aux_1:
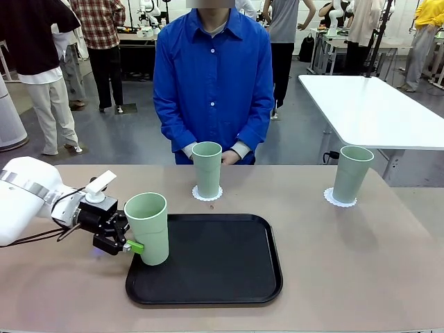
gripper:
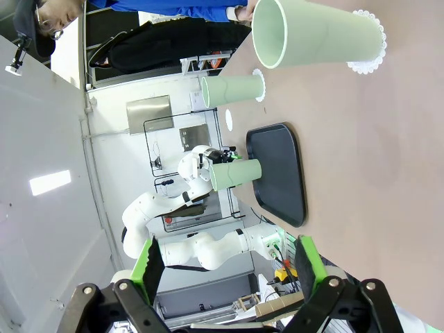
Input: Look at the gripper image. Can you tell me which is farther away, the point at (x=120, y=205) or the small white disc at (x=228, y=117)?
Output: The point at (x=120, y=205) is the farther one.
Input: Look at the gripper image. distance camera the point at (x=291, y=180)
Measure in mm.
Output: 602 mm, roughly.
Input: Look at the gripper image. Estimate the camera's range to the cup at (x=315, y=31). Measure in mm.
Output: Roughly 221 mm from the viewpoint.
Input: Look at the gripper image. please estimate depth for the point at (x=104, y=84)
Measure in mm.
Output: I'd estimate 4081 mm.
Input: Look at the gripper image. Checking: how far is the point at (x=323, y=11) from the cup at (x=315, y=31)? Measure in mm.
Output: My estimate is 34 mm.
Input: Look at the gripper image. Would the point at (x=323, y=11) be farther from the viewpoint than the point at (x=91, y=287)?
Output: yes
